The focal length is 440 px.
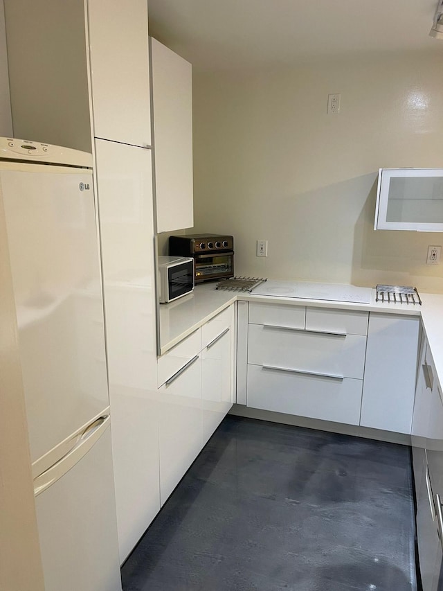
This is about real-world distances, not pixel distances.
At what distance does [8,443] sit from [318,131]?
2.76 metres

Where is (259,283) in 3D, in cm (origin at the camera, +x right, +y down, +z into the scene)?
(26, -9, 303)

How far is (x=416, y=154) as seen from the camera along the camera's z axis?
271cm

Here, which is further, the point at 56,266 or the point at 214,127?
the point at 214,127

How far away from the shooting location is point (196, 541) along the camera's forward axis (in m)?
1.94

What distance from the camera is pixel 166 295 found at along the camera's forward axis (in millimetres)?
2428

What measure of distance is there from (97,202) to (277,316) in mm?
1587

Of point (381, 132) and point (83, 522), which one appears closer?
point (83, 522)

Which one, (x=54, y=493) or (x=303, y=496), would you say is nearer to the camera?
(x=54, y=493)

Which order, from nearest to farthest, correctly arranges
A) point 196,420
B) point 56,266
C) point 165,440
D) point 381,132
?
1. point 56,266
2. point 165,440
3. point 196,420
4. point 381,132

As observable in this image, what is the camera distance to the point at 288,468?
2.46 metres

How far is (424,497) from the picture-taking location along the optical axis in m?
1.72

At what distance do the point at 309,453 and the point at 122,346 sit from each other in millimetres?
1558

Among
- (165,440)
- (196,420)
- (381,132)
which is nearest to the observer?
(165,440)

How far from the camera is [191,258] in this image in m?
2.66

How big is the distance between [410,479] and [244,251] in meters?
1.78

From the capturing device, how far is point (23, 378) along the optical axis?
1.08 metres

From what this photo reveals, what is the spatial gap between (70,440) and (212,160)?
2357 millimetres

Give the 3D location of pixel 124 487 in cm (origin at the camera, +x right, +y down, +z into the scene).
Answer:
(-36, 71, 164)

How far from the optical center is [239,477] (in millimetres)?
2381

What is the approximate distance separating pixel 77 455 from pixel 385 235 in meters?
2.29

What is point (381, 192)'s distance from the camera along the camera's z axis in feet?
8.44

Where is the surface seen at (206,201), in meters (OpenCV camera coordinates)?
(-0.11, -0.69, 3.23)
